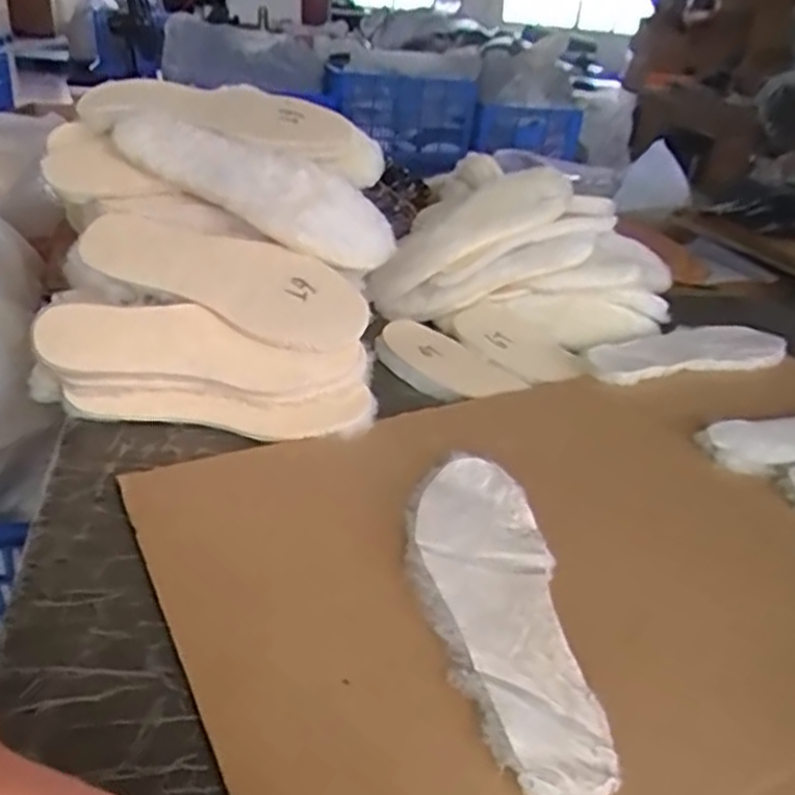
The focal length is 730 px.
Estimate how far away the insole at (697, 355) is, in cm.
88.1
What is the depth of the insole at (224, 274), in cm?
69.0
